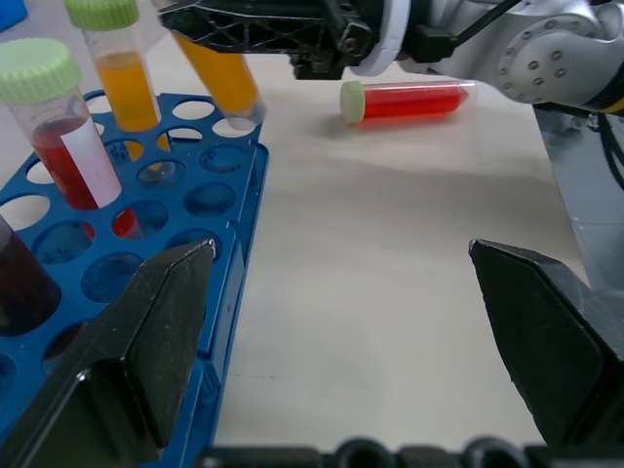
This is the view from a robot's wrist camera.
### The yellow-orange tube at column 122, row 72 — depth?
The yellow-orange tube at column 122, row 72 sits about 217mm away.

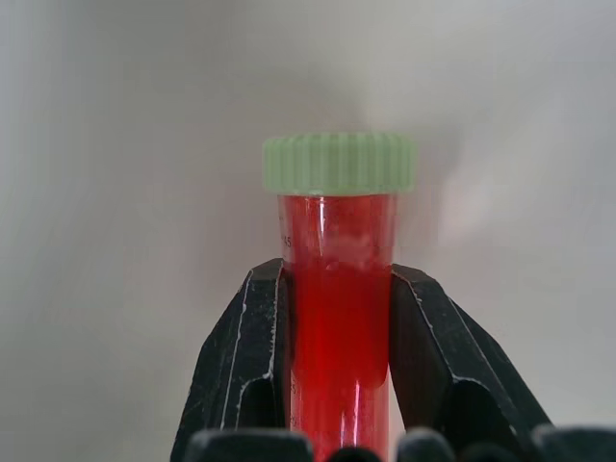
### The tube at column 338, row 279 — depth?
The tube at column 338, row 279 sits about 80mm away.

